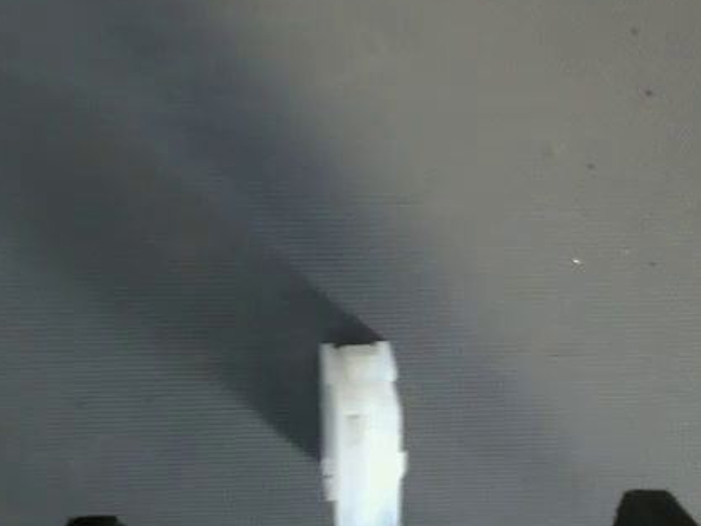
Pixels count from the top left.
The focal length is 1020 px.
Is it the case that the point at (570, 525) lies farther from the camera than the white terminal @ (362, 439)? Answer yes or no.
Yes

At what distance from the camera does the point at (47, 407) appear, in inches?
That's 6.9 inches.

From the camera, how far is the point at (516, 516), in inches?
It's about 7.5 inches away.

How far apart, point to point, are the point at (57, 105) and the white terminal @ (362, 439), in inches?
Approximately 2.8 inches.

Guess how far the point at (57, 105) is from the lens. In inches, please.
About 6.3 inches from the camera.

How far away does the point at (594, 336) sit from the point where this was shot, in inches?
It's roughly 7.1 inches from the lens.

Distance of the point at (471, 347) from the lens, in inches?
It's roughly 7.1 inches from the lens.

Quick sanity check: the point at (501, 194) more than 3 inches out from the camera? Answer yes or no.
Yes

